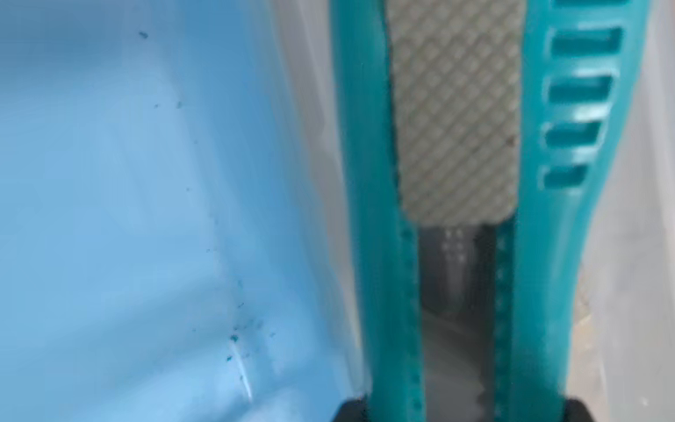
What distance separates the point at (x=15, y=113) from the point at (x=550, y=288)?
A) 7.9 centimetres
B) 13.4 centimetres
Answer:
B) 13.4 centimetres
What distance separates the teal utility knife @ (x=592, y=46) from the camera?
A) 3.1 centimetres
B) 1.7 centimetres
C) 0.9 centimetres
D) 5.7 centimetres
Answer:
D) 5.7 centimetres
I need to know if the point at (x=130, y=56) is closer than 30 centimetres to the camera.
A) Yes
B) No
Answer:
A) Yes
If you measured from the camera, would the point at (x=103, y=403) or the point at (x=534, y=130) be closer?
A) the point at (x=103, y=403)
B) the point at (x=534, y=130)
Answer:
B) the point at (x=534, y=130)
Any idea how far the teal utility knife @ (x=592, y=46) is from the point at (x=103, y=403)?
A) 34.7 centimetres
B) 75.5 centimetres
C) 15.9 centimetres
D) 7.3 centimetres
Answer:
C) 15.9 centimetres
